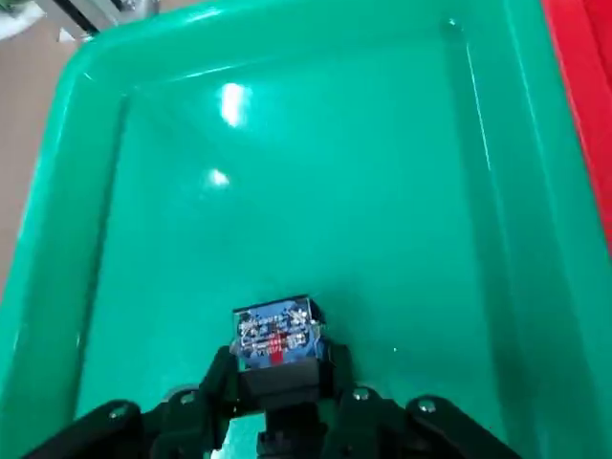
- Can you tell if the surface at column 151, row 300 is more than 13 cm away from the camera? Answer yes or no.
- Yes.
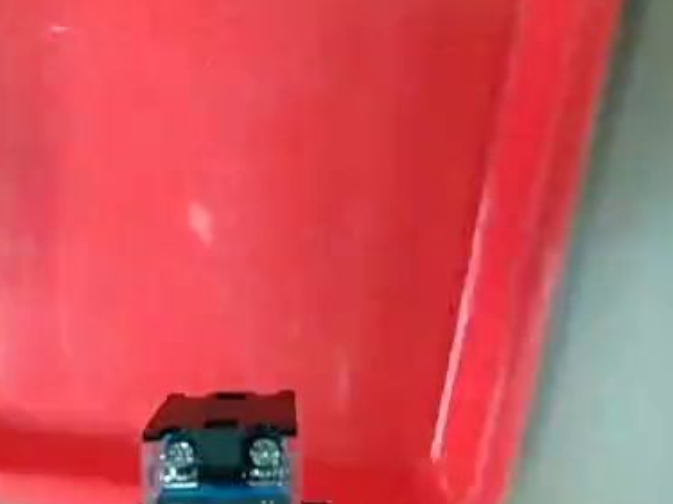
- Can you tell if the red tray at column 241, row 124 is more than 60 cm away from the camera? Answer yes or no.
- No.
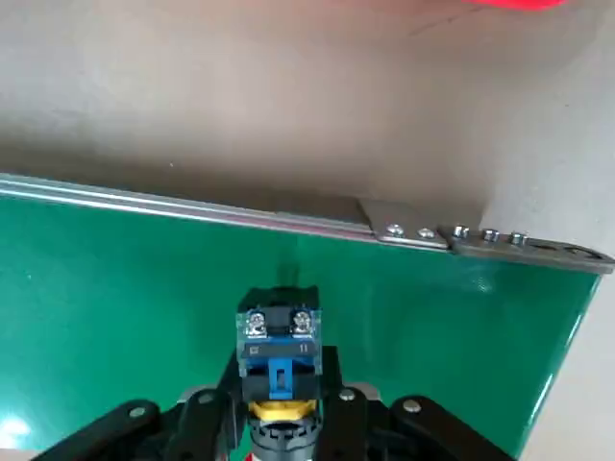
- Can you tell if the belt at column 116, row 289 is more than 40 cm away from the camera? Answer yes or no.
- No.
